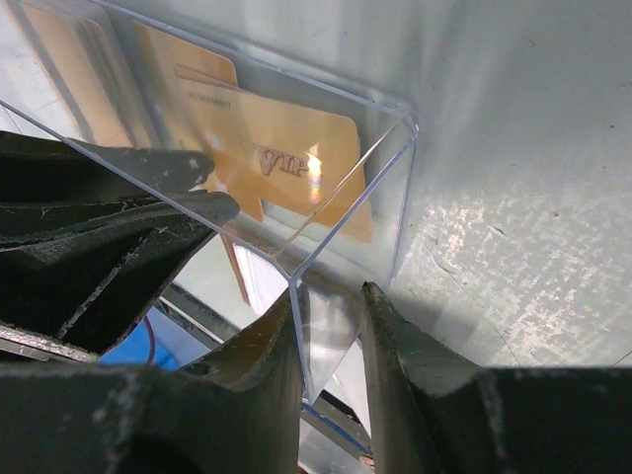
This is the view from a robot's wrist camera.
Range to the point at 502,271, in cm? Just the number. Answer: 14.0
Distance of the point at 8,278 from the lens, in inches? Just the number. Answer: 5.6
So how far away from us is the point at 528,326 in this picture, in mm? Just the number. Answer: 151
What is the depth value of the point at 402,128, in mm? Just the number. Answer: 125
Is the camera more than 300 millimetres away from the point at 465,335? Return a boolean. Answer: False
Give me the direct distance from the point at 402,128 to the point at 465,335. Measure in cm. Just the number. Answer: 10.0
